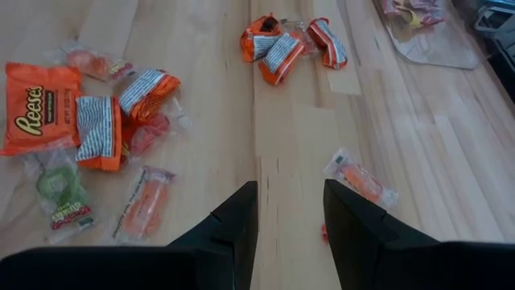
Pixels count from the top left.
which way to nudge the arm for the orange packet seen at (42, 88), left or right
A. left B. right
A.
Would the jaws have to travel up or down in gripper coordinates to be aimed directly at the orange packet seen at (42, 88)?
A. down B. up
B.
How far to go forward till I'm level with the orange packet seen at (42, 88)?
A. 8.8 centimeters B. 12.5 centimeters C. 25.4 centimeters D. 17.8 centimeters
B.
